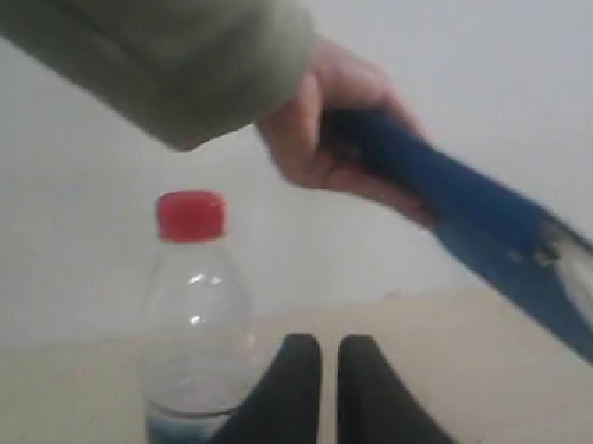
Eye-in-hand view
### At which pixel can you see a bottle, and how far away, in cm?
(191, 326), 33.9 centimetres

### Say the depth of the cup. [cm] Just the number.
no cup in this image

### Need depth of point (269, 195) from the camera. [cm] Just the number.
70.6

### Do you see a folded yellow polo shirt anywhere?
no

